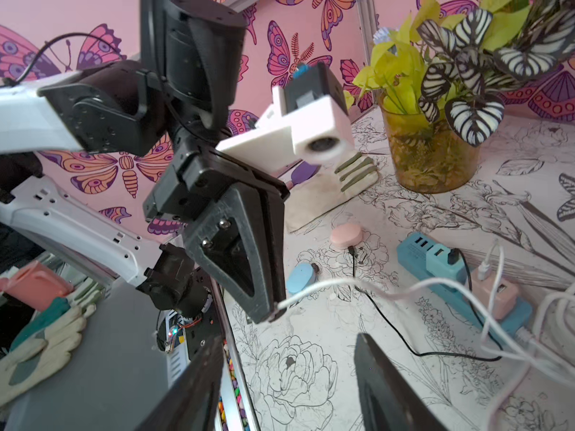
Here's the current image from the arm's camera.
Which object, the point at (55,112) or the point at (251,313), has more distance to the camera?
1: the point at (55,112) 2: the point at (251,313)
1
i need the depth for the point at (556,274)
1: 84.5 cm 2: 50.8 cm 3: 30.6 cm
3
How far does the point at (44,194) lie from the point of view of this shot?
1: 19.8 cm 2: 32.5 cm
2
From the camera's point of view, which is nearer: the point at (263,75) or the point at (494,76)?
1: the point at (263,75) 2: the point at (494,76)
2
